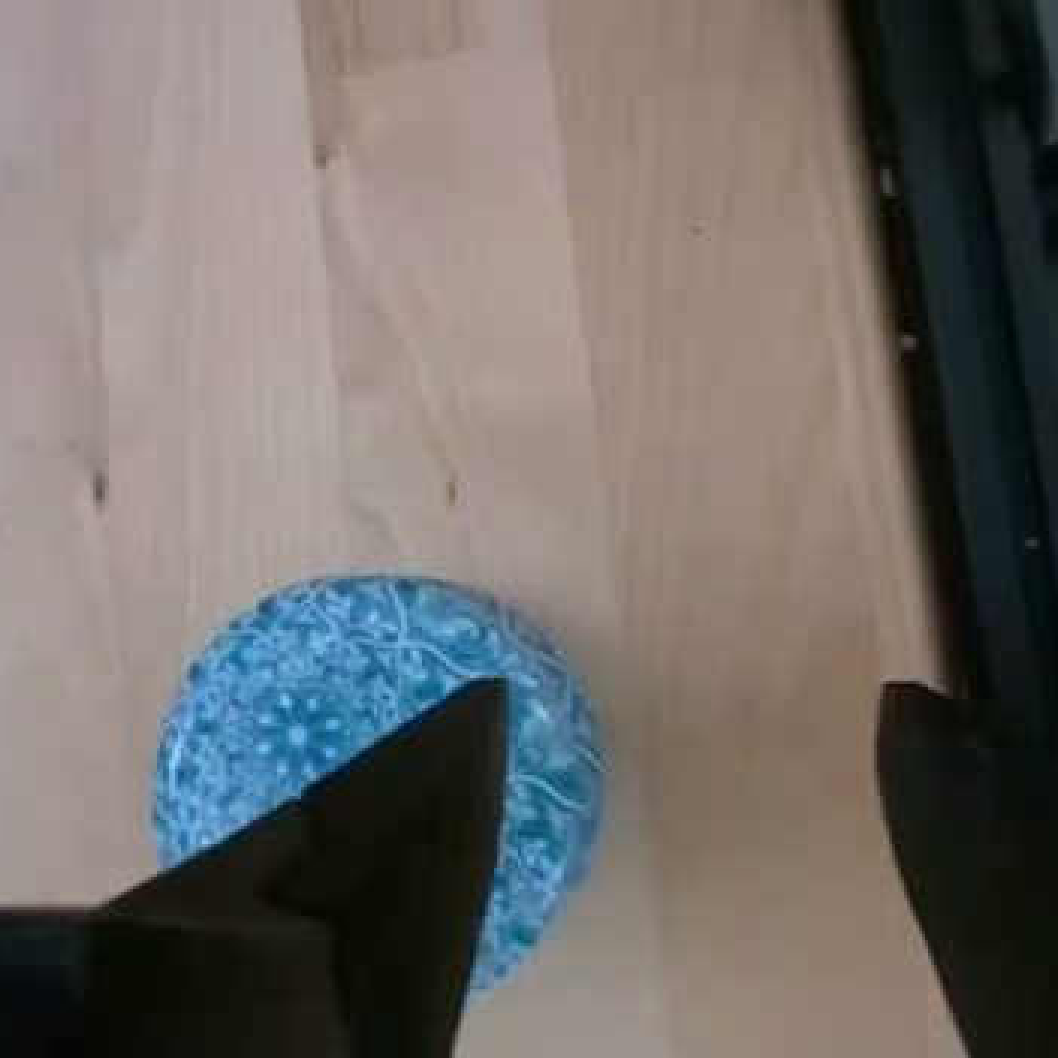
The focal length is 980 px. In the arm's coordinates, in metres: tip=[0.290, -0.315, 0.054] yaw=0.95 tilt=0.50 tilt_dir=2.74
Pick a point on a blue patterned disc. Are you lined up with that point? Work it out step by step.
Blue patterned disc: pixel (354, 649)
Spot straight below the gripper: (701, 713)
Offset right in the image ≈ -0.046 m
Offset up in the image ≈ 0.009 m
Image right, in the arm's axes = (cos(yaw), sin(yaw)) = (cos(0.95), sin(0.95)) = (0.582, 0.813)
Image up, in the arm's axes = (-sin(yaw), cos(yaw)) = (-0.813, 0.582)
Move = offset right × image right + offset up × image up = -0.046 × (0.582, 0.813) + 0.009 × (-0.813, 0.582) = (-0.034, -0.032) m
Goal = tip + move = (0.290, -0.315) + (-0.034, -0.032) = (0.256, -0.347) m
Length of the move = √((-0.034)² + (-0.032)²) = 0.047 m
Lined up (within 0.02 m)? 0.047 ≥ 0.02, so no
